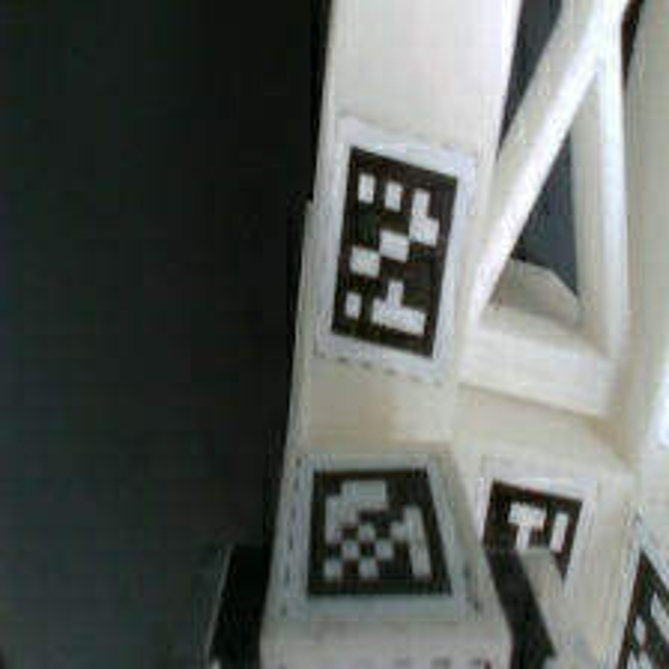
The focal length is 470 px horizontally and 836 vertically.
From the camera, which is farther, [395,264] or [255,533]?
[255,533]

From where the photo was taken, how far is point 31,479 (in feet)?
0.691

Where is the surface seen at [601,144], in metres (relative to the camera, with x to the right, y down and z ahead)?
(0.054, -0.021, 0.098)

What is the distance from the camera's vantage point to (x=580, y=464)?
0.100 meters

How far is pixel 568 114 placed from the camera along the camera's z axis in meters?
0.095

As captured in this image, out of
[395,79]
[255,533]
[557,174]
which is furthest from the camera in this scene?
[255,533]

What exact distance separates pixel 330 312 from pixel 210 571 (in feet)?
0.111

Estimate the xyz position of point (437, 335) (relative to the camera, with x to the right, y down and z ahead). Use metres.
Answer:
(0.019, 0.001, 0.093)

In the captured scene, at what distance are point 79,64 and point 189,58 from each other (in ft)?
0.135

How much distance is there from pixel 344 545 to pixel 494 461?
4.3 cm

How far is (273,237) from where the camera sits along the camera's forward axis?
195 mm

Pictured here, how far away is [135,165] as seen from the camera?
186mm

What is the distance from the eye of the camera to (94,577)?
22.2 cm

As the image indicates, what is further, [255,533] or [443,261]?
[255,533]

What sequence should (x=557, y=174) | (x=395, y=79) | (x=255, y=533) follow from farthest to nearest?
(x=255, y=533), (x=557, y=174), (x=395, y=79)

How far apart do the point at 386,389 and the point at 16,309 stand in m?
0.175

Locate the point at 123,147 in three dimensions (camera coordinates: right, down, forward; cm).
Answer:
(-8.4, -4.0, 18.5)

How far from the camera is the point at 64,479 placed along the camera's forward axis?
0.694 ft

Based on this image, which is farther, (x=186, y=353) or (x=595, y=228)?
(x=186, y=353)

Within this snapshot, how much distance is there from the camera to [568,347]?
0.344 feet

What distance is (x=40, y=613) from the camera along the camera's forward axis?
225 millimetres

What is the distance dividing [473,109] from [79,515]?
8.09 inches
